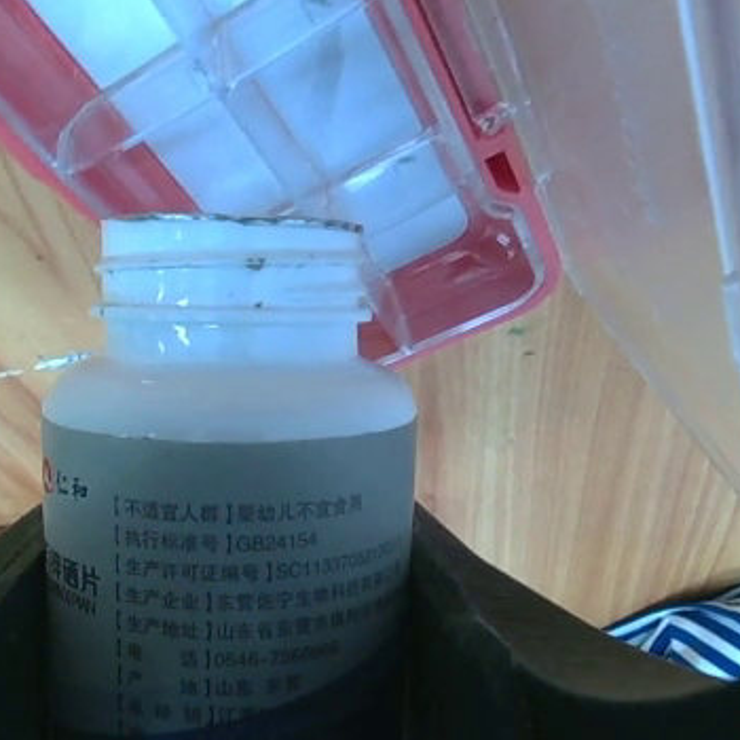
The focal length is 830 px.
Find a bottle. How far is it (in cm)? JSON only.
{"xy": [227, 453], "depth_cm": 8.9}
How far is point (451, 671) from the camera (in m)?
0.086
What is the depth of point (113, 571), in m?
0.094
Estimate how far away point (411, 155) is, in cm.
14.3
